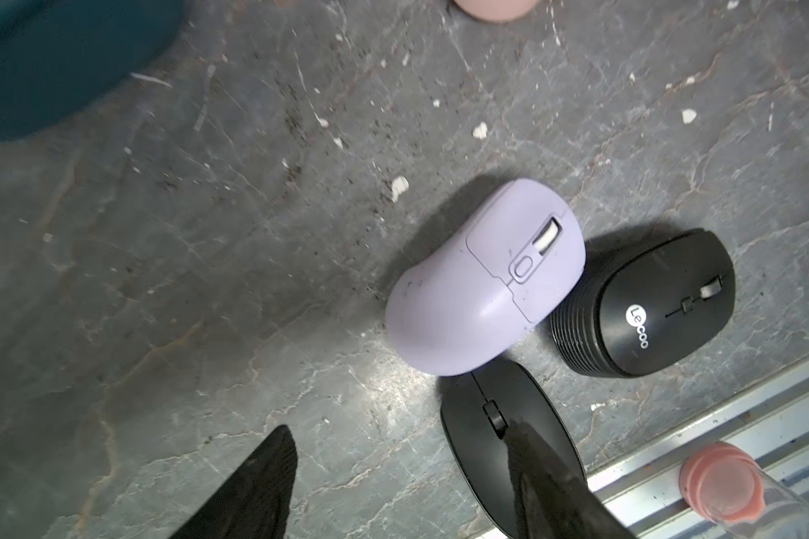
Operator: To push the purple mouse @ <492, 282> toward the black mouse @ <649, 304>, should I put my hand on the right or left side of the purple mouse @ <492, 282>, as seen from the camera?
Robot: Left.
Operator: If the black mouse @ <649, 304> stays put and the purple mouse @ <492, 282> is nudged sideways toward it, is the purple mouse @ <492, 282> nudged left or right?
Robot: Right.
